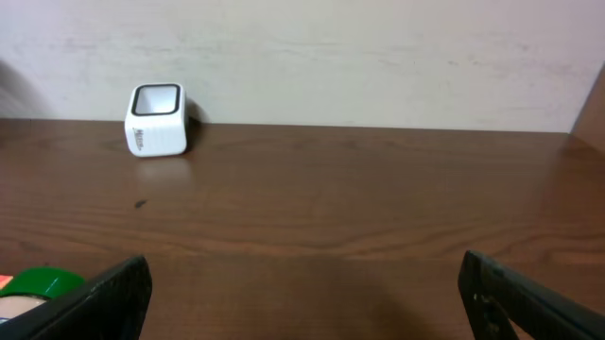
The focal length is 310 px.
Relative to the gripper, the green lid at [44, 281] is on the left.
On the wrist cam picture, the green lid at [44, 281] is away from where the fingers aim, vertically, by 87mm down.
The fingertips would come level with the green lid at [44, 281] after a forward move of 85mm.
